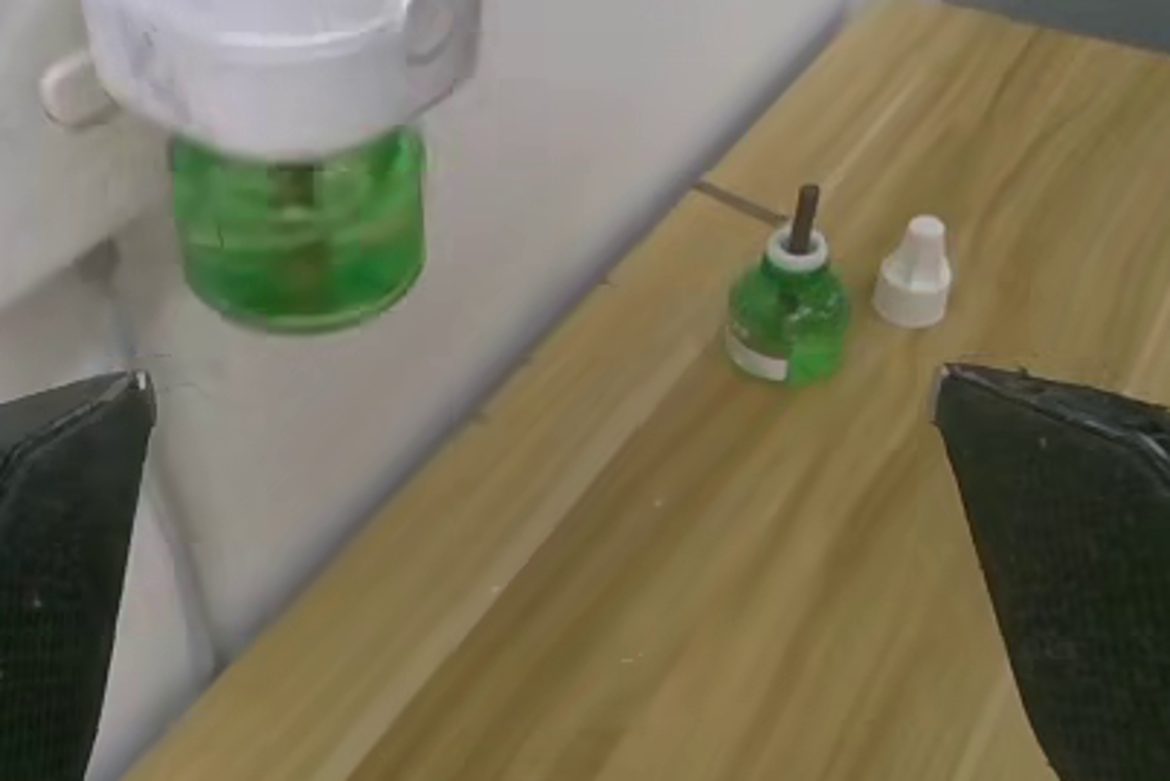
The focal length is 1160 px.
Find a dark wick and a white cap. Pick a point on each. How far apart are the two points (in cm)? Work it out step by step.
Dark wick: at (805, 207), depth ≈ 38.5 cm
White cap: at (913, 280), depth ≈ 41.9 cm
Gap across the image ≈ 5.5 cm
Depth gap = 41.9 − 38.5 = 3.4 cm
Straight-line distance = √(gap across the image² + depth gap²) = √(5.5² + 3.4²) = 6.5 cm
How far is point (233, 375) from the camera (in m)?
0.303
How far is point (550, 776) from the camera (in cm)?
30.6
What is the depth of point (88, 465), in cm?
8.5
